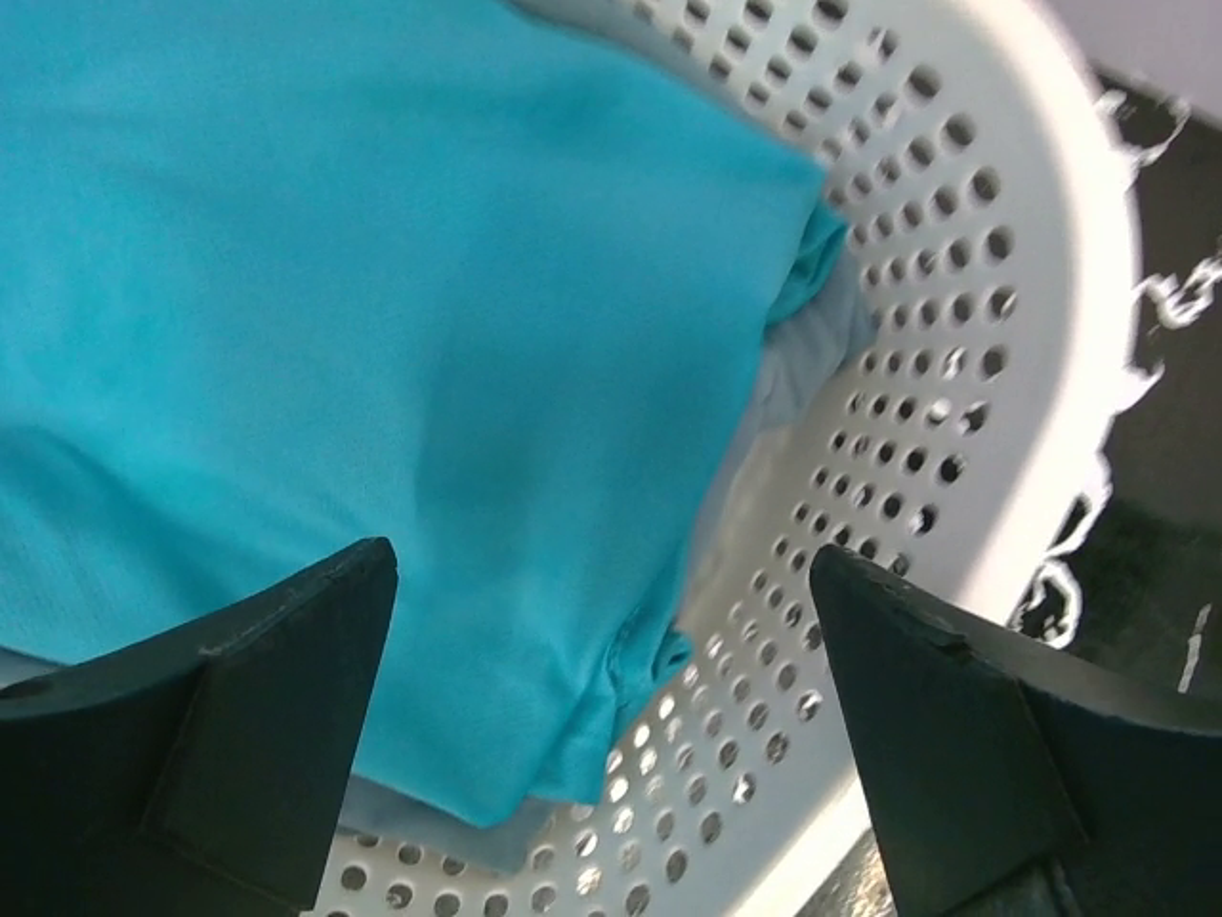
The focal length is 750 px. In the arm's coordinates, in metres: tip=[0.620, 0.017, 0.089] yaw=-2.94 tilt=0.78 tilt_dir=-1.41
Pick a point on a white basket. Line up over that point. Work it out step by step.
White basket: pixel (948, 115)
Going straight down, the gripper lands at: (602, 546)
Error right in the image ~ 0.066 m
Error up in the image ~ 0.088 m
Image right, in the arm's axes = (cos(yaw), sin(yaw)) = (cos(-2.94), sin(-2.94)) = (-0.980, -0.200)
Image up, in the arm's axes = (-sin(yaw), cos(yaw)) = (0.200, -0.980)
Move = error right * image right + error up * image up = 0.066 * (-0.980, -0.200) + 0.088 * (0.200, -0.980) = (-0.047, -0.099) m
Goal = tip + move = (0.620, 0.017) + (-0.047, -0.099) = (0.573, -0.082) m
Distance to move = sqrt((-0.047)**2 + (-0.099)**2) = 0.110 m
Lined up to begin with (within 0.02 m)? 0.110 >= 0.02, so no
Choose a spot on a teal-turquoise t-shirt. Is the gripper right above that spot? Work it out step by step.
Teal-turquoise t-shirt: pixel (417, 272)
Going straight down, the gripper lands at: (602, 546)
Error right in the image ~ -0.042 m
Error up in the image ~ 0.061 m
Image right, in the arm's axes = (cos(yaw), sin(yaw)) = (cos(-2.94), sin(-2.94)) = (-0.980, -0.200)
Image up, in the arm's axes = (-sin(yaw), cos(yaw)) = (0.200, -0.980)
Move = error right * image right + error up * image up = -0.042 * (-0.980, -0.200) + 0.061 * (0.200, -0.980) = (0.053, -0.051) m
Goal = tip + move = (0.620, 0.017) + (0.053, -0.051) = (0.673, -0.034) m
Distance to move = sqrt(0.053**2 + (-0.051)**2) = 0.074 m
Lined up (within 0.02 m)? 0.074 >= 0.02, so no
